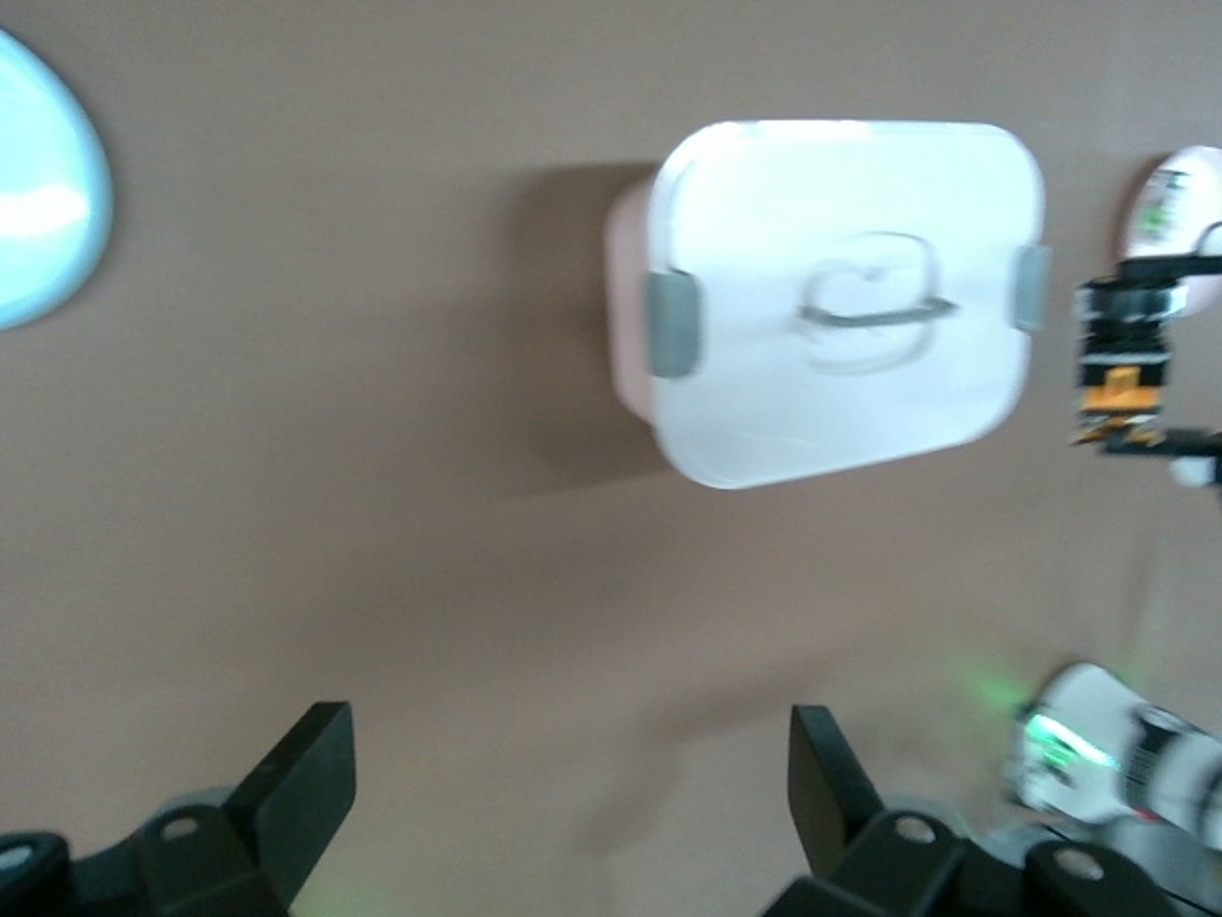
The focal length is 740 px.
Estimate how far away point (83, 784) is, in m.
0.54
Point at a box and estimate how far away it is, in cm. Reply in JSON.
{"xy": [823, 230], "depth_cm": 49.4}
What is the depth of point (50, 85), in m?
0.43
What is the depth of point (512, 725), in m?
0.67
